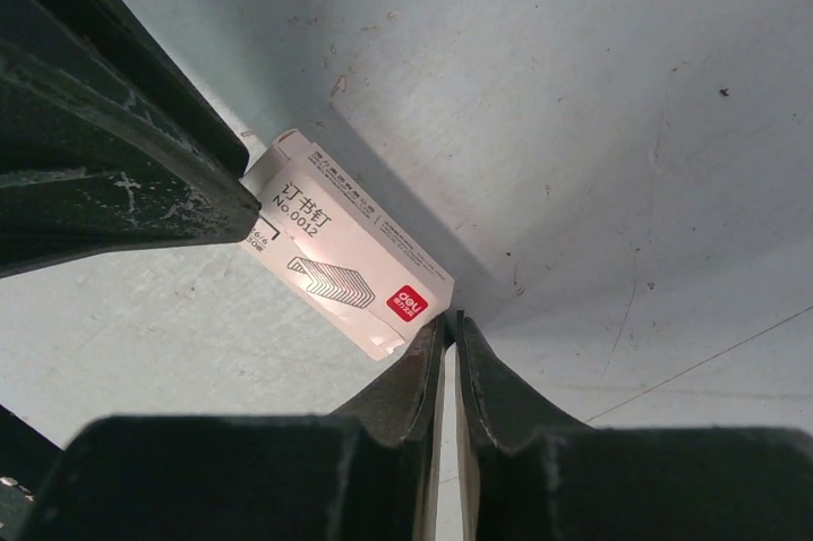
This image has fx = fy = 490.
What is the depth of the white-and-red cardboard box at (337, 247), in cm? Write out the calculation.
Actual span ~ 3.2 cm
Edge pixels: (295, 292), (378, 206)
Span in pixels = sqrt((378 - 295)**2 + (292 - 206)**2) = 120 px
Distance from the camera = focal length * actual span / span in pixels = 490 * 3.2 / 120 = 13.1 cm
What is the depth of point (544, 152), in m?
0.125
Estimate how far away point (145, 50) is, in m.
0.085
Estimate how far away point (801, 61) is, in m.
0.111
